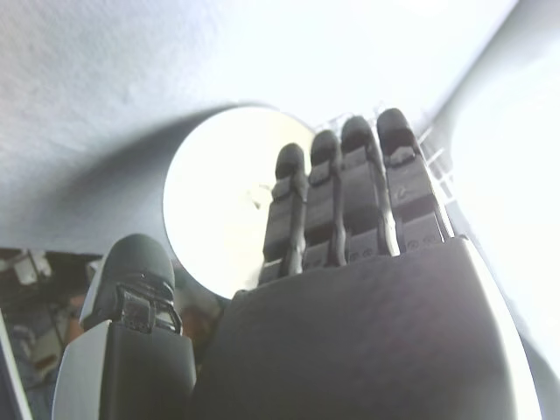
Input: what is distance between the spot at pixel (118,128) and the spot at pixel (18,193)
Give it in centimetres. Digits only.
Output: 10.2
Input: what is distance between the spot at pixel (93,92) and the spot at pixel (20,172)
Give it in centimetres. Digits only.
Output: 9.4
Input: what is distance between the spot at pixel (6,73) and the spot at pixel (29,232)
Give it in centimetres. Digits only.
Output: 19.8
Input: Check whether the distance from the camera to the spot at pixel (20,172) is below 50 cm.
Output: yes
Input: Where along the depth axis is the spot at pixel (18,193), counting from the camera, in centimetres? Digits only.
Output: 22.7
